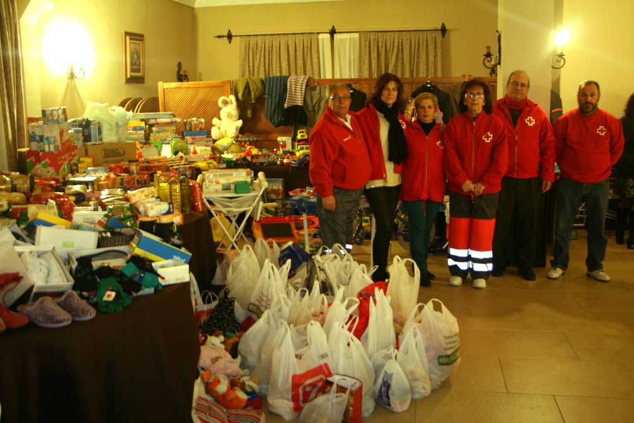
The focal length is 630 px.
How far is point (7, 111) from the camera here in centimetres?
552

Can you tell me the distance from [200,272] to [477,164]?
2.13m

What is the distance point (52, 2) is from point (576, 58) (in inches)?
239

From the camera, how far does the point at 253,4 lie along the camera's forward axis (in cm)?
1041

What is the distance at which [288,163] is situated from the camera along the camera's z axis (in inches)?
287

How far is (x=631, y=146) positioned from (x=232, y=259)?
4.51 meters

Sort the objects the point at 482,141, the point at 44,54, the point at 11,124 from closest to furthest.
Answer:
the point at 482,141 → the point at 11,124 → the point at 44,54

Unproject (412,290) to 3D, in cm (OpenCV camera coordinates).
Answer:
(52, 43, 347)

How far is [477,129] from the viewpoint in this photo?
461 cm

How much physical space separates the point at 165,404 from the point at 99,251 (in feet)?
2.14

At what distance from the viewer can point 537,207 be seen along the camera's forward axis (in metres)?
4.97

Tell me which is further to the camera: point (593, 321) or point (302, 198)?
point (302, 198)

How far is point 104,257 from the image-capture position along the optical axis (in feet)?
8.11

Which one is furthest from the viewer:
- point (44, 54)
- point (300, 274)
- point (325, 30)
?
point (325, 30)

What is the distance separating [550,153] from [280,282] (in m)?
2.61

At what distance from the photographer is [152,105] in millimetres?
8695

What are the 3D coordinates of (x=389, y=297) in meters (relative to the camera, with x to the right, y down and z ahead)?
(0.36, 0.42, 3.12)

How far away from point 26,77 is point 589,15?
20.4ft

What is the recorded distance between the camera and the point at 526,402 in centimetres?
300

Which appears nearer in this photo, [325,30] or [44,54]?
[44,54]

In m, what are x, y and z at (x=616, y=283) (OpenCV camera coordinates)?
(2.31, 0.55, 4.90)

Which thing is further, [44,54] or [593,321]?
[44,54]

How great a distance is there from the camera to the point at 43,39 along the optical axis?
692 cm
